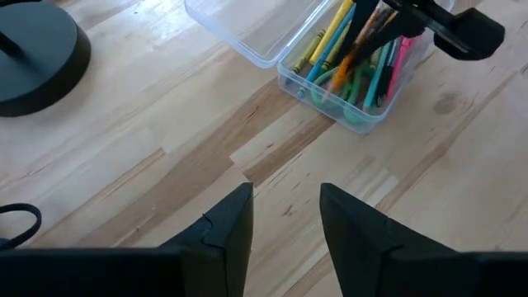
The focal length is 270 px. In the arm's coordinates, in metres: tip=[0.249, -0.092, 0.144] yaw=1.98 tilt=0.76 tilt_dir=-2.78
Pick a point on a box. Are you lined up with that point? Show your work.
Box: at (270, 28)
Going straight down, the gripper lands at: (269, 239)
Error right in the picture ≈ 0.003 m
Error up in the picture ≈ 0.268 m
Picture right, in the arm's axes = (cos(yaw), sin(yaw)) = (cos(1.98), sin(1.98)) = (-0.398, 0.917)
Picture up, in the arm's axes = (-sin(yaw), cos(yaw)) = (-0.917, -0.398)
Move = error right × picture right + error up × picture up = 0.003 × (-0.398, 0.917) + 0.268 × (-0.917, -0.398) = (-0.247, -0.104) m
Goal = tip + move = (0.249, -0.092) + (-0.247, -0.104) = (0.002, -0.196) m
Length of the move = √((-0.247)² + (-0.104)²) = 0.268 m
Lined up (within 0.02 m)? 0.268 ≥ 0.02, so no
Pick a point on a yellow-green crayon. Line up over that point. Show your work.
Yellow-green crayon: at (305, 58)
Going straight down, the gripper lands at: (269, 239)
Error right in the picture ≈ 0.046 m
Error up in the picture ≈ 0.211 m
Picture right, in the arm's axes = (cos(yaw), sin(yaw)) = (cos(1.98), sin(1.98)) = (-0.398, 0.917)
Picture up, in the arm's axes = (-sin(yaw), cos(yaw)) = (-0.917, -0.398)
Move = error right × picture right + error up × picture up = 0.046 × (-0.398, 0.917) + 0.211 × (-0.917, -0.398) = (-0.212, -0.042) m
Goal = tip + move = (0.249, -0.092) + (-0.212, -0.042) = (0.037, -0.134) m
Length of the move = √((-0.212)² + (-0.042)²) = 0.216 m
Lined up to begin with (within 0.02 m)? 0.216 ≥ 0.02, so no
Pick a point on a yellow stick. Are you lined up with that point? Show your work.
Yellow stick: at (338, 20)
Going straight down, the gripper lands at: (269, 239)
Error right in the picture ≈ 0.089 m
Error up in the picture ≈ 0.263 m
Picture right, in the arm's axes = (cos(yaw), sin(yaw)) = (cos(1.98), sin(1.98)) = (-0.398, 0.917)
Picture up, in the arm's axes = (-sin(yaw), cos(yaw)) = (-0.917, -0.398)
Move = error right × picture right + error up × picture up = 0.089 × (-0.398, 0.917) + 0.263 × (-0.917, -0.398) = (-0.277, -0.023) m
Goal = tip + move = (0.249, -0.092) + (-0.277, -0.023) = (-0.028, -0.115) m
Length of the move = √((-0.277)² + (-0.023)²) = 0.278 m
Lined up (within 0.02 m)? 0.278 ≥ 0.02, so no
